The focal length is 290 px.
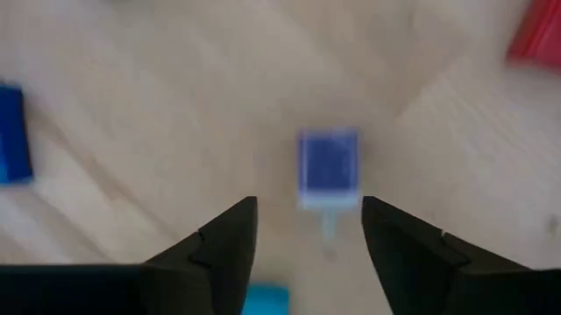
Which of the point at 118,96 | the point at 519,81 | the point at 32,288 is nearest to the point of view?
the point at 32,288

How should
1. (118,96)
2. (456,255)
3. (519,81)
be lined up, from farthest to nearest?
(118,96)
(519,81)
(456,255)

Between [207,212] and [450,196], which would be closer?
[450,196]

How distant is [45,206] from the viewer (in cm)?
19.0

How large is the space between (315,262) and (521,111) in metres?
0.130

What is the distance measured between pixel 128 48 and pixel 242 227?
138 mm

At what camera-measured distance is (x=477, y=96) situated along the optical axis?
0.136m

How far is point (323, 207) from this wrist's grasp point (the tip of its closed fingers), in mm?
52

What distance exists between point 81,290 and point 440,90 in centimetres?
15.4

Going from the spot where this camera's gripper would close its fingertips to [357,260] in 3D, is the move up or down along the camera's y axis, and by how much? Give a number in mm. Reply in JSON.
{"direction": "down", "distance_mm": 39}

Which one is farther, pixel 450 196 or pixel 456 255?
pixel 450 196

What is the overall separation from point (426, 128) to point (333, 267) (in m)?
0.092

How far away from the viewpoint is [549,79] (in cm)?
13.0

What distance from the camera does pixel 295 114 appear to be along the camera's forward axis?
152 millimetres

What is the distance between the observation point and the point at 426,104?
0.140 m

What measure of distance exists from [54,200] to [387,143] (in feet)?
0.701

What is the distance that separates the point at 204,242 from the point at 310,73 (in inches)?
4.22

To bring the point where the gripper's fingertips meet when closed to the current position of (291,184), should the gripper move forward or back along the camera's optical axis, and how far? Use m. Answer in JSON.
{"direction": "forward", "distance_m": 0.050}

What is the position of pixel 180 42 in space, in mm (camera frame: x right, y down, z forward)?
(-56, -64, 155)

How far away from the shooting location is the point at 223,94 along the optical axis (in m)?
0.156

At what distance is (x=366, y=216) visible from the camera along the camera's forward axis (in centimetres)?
10.1

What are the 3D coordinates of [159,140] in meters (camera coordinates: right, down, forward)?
(-0.072, -0.011, 0.167)

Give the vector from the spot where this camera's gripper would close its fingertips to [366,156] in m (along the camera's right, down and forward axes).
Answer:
(0.034, -0.020, 0.041)

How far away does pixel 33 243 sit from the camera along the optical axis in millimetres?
197

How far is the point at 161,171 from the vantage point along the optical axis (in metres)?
0.171

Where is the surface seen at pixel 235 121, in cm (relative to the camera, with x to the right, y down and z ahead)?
(-2.6, -2.1, 15.8)

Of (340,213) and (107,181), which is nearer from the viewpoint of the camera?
(340,213)
